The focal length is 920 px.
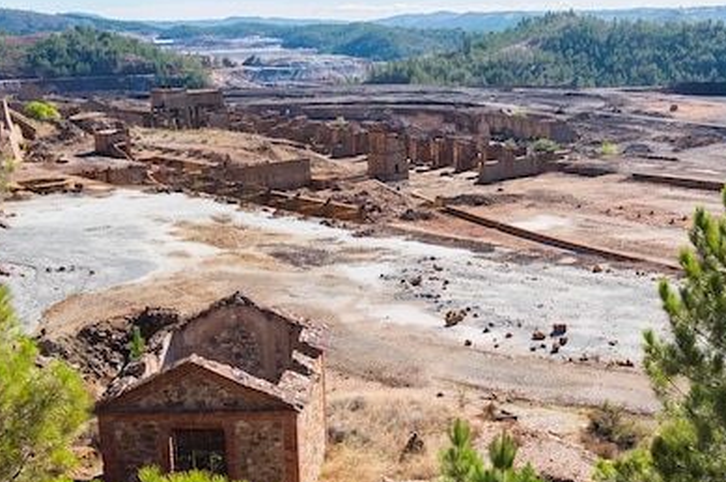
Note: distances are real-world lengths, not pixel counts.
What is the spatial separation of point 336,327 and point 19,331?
16126 mm

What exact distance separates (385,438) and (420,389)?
477 cm

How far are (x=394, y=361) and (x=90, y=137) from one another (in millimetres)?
46030

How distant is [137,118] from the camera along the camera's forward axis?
79.5 m

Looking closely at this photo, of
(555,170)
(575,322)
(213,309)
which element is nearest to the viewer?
(213,309)

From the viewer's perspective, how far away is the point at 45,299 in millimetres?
29228

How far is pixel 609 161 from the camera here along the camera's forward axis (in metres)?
62.8

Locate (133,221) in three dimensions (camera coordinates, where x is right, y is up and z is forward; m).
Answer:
(-9.88, 0.85, 39.75)

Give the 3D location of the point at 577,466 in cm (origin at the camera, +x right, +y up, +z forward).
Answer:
(388, -406, 1668)

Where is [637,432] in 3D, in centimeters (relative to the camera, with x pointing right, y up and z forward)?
(567, -395, 1902)

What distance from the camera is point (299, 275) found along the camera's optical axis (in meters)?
32.3

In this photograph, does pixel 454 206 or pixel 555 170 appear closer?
pixel 454 206

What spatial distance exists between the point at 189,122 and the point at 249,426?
6748 centimetres

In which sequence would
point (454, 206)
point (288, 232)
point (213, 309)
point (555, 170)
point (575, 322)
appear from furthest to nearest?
1. point (555, 170)
2. point (454, 206)
3. point (288, 232)
4. point (575, 322)
5. point (213, 309)

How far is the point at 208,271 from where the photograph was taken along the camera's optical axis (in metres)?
32.1

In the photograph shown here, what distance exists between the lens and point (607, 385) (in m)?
22.6

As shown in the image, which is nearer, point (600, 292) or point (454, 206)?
point (600, 292)

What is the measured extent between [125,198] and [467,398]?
27.6 m

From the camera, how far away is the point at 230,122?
77570 millimetres

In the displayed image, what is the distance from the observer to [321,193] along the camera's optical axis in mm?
51400

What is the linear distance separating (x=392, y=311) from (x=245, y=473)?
1513cm

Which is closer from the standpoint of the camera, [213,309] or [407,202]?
[213,309]

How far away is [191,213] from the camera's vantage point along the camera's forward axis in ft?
137
